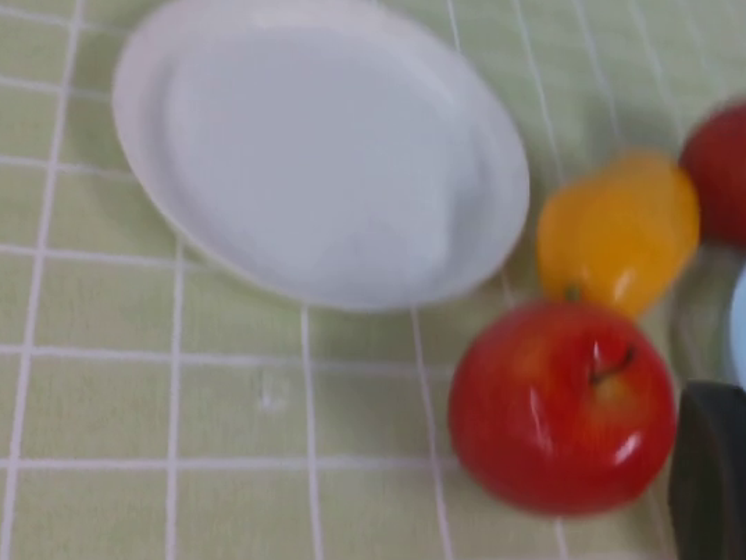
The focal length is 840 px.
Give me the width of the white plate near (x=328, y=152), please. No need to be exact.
The real width of the white plate near (x=328, y=152) is roughly 7 in.

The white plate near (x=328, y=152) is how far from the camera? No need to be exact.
The picture puts the white plate near (x=328, y=152) at a depth of 15 in.

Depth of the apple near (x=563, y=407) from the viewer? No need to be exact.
In camera coordinates, the apple near (x=563, y=407) has a depth of 11 in.

